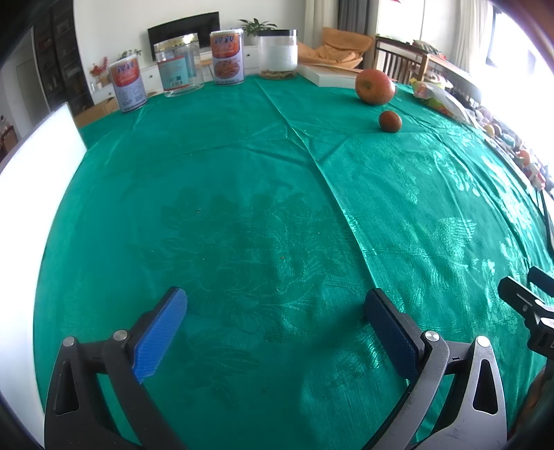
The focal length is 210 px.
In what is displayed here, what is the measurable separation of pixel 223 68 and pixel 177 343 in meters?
0.434

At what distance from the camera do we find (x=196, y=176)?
174 millimetres

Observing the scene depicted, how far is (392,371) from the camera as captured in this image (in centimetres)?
8.4

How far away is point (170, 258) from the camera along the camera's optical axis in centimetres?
12.7

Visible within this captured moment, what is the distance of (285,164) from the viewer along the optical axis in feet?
0.595

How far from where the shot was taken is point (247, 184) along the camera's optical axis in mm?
166

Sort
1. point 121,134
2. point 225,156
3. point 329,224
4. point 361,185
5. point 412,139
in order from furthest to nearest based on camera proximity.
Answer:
point 121,134, point 412,139, point 225,156, point 361,185, point 329,224

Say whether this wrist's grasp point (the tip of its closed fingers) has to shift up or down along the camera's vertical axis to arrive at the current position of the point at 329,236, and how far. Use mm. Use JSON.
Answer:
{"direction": "up", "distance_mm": 30}

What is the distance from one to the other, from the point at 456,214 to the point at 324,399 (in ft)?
0.631

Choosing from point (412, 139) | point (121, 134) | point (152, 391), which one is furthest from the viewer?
point (121, 134)

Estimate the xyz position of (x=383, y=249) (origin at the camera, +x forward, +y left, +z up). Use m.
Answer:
(0.130, -0.073, -0.013)

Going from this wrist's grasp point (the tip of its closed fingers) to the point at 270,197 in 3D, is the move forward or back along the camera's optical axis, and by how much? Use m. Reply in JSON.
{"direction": "forward", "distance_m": 0.027}

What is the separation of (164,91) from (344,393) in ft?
1.696

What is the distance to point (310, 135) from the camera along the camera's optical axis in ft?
0.697

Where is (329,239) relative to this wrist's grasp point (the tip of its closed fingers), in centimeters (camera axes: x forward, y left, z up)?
(0.4, -3.6, 2.8)

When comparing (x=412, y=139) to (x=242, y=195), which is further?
(x=412, y=139)

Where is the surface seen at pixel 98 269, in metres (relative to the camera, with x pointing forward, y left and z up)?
(0.119, 0.133, -0.030)

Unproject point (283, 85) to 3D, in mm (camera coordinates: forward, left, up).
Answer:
(335, -16, 270)

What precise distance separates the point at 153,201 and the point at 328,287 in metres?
0.149

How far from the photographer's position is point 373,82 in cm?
25.1

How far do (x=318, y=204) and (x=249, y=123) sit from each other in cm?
14.5

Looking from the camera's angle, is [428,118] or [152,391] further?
[428,118]

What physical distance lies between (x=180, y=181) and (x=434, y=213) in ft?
0.740

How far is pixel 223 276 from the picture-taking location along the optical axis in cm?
12.0

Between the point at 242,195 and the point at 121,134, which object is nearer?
the point at 242,195

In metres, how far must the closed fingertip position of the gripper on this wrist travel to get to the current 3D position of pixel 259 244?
0.027

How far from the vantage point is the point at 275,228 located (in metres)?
0.140
